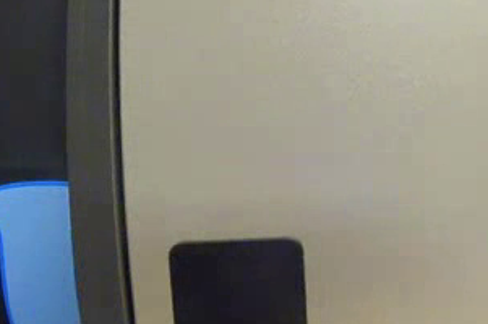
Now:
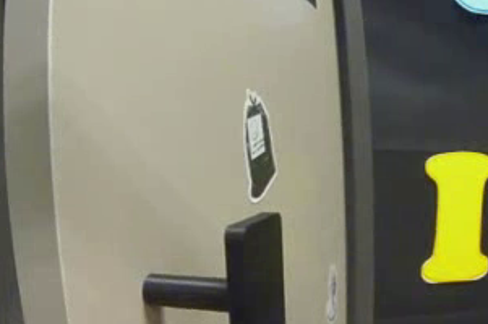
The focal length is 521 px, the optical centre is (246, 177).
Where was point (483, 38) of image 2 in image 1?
out of view
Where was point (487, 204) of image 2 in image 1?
out of view
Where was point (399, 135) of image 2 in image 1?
out of view
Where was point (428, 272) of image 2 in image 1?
out of view
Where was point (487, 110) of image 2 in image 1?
out of view
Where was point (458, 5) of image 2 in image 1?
out of view
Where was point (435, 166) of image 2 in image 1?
out of view
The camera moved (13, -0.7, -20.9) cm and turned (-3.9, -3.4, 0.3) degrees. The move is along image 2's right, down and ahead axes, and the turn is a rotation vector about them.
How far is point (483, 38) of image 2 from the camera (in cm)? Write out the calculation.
Match in image 1: out of view, so can't triangulate
Depth by eye ≈ 91.3 cm
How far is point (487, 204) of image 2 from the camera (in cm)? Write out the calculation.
Match in image 1: out of view, so can't triangulate
Depth by eye ≈ 88.6 cm
